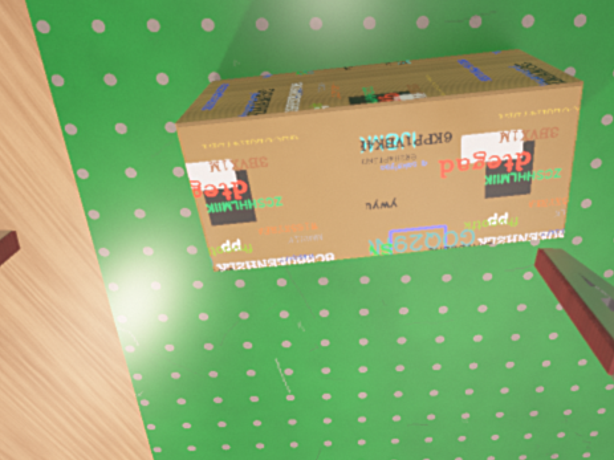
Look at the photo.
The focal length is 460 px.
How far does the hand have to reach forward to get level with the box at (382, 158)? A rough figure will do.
Around 3 cm.

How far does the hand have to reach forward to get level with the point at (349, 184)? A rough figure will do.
Around 3 cm.

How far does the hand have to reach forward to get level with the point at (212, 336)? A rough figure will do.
Around 8 cm.

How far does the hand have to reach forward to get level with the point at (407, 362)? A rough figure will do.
Around 8 cm.

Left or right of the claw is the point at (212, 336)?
Left.

